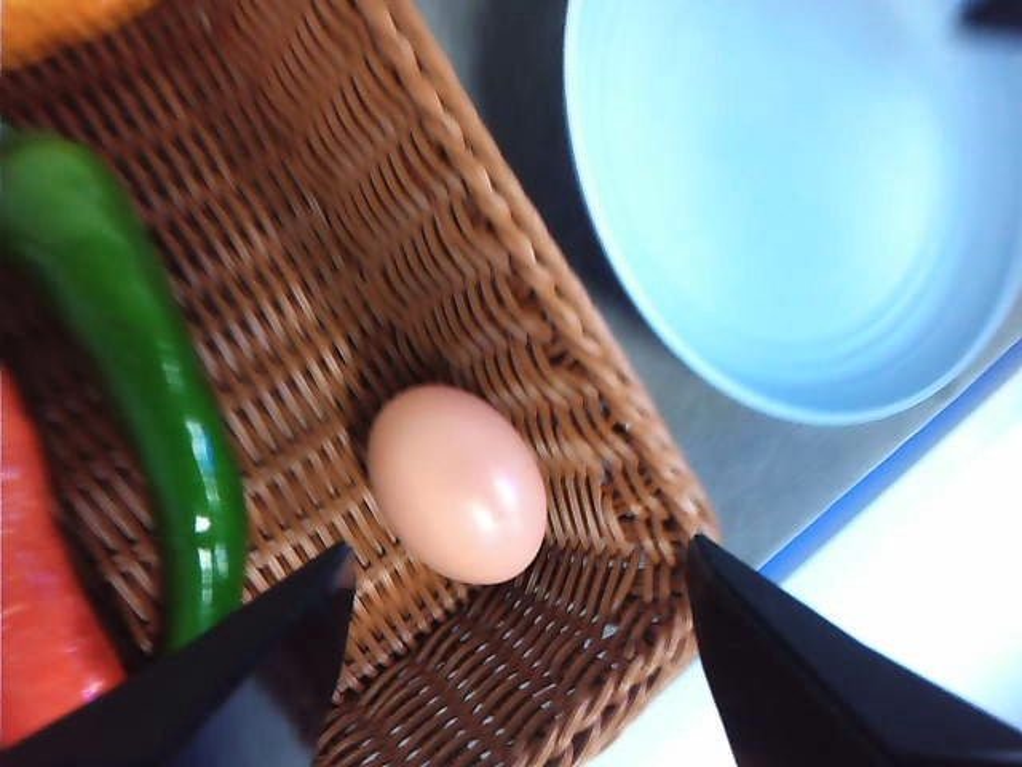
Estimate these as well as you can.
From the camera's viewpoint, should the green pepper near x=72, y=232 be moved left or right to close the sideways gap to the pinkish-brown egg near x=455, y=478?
right
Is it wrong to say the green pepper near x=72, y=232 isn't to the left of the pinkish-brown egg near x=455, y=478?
yes
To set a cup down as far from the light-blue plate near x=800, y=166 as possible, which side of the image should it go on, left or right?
left
